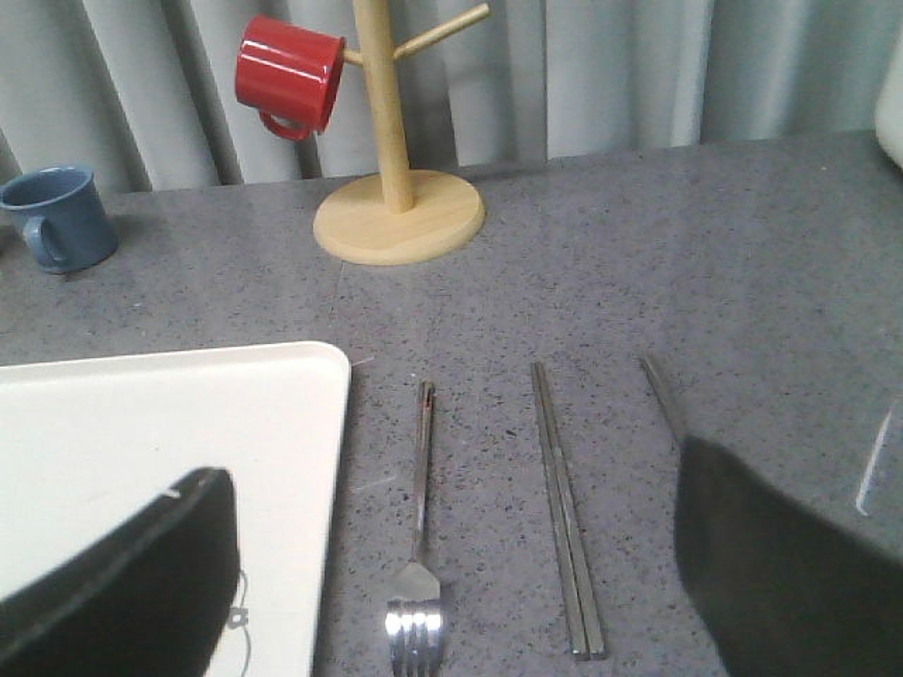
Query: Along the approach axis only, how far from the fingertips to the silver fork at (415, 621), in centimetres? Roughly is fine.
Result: It's 15 cm.
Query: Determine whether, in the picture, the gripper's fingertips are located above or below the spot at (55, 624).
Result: The gripper's fingertips appear above the spot at (55, 624) in the picture.
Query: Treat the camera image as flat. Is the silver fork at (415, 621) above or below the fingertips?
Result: The silver fork at (415, 621) appears below the fingertips in the camera image.
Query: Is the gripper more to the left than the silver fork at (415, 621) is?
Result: No
